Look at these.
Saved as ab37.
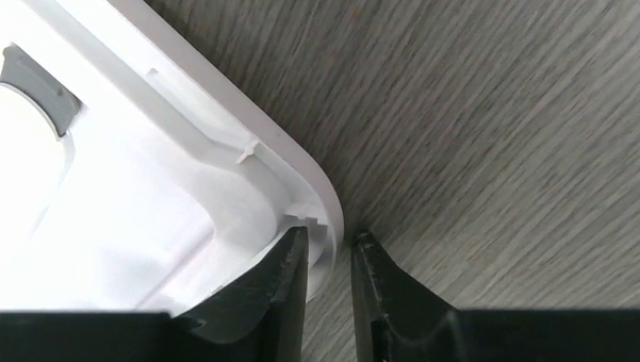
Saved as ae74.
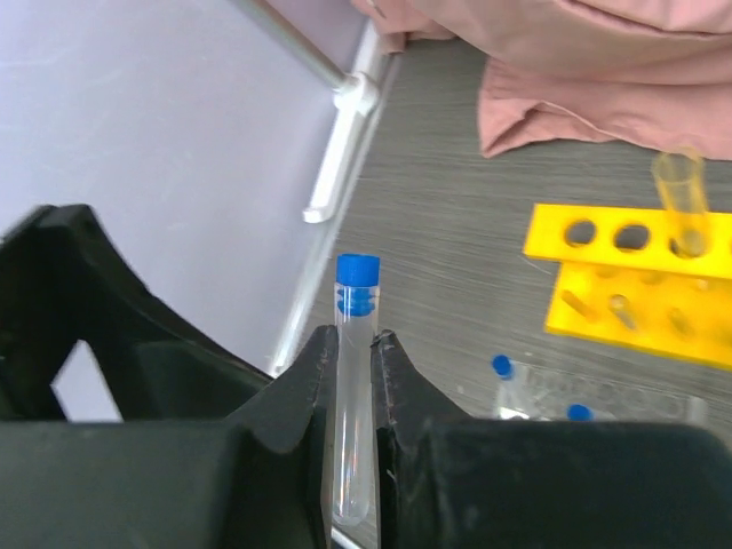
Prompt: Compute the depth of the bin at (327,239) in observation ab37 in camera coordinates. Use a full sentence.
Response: The z-distance from the camera to the bin at (327,239) in observation ab37 is 14.1 centimeters.

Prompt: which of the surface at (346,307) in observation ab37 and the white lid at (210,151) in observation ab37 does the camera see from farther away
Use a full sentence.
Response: Of the surface at (346,307) in observation ab37 and the white lid at (210,151) in observation ab37, the one farther from the camera is the surface at (346,307) in observation ab37.

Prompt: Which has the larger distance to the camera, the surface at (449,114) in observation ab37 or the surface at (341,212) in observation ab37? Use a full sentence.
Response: Between the surface at (449,114) in observation ab37 and the surface at (341,212) in observation ab37, the one lying at greater depth is the surface at (341,212) in observation ab37.

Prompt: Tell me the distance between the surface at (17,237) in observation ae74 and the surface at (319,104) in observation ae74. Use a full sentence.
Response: The actual distance between the surface at (17,237) in observation ae74 and the surface at (319,104) in observation ae74 is close to 54.7 centimeters.

